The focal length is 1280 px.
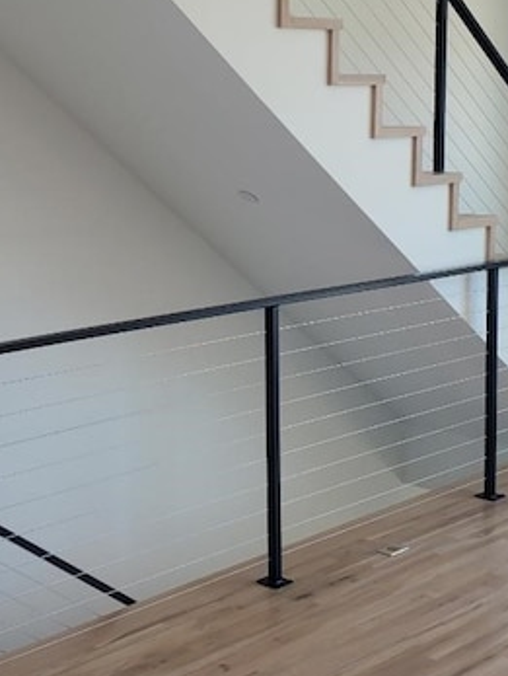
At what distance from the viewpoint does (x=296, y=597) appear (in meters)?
3.76

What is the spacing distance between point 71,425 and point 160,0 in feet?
6.25

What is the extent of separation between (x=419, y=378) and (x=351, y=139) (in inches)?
68.7

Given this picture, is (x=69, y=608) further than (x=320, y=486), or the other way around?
(x=320, y=486)

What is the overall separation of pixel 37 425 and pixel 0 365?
290mm

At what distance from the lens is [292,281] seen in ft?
17.4

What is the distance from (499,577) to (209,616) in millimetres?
913

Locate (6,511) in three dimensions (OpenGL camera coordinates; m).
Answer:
(-0.91, -0.63, -4.71)

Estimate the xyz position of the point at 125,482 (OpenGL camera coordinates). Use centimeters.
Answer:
(-52, -57, -514)

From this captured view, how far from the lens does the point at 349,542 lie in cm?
421

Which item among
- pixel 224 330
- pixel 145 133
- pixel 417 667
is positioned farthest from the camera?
pixel 224 330

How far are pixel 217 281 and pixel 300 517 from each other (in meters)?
1.20

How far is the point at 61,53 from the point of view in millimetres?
4170

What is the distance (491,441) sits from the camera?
15.2ft

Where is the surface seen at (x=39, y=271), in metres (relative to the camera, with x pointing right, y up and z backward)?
(-0.80, 0.25, -4.71)

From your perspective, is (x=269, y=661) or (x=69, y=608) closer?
(x=269, y=661)

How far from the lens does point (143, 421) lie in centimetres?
517

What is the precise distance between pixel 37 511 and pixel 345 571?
1.38m

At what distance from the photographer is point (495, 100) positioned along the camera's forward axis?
643cm

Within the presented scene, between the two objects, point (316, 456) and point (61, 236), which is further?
point (316, 456)

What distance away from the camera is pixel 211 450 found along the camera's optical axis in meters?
5.46

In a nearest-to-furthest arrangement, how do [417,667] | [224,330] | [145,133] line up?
[417,667], [145,133], [224,330]

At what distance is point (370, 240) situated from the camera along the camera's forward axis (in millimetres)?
4480
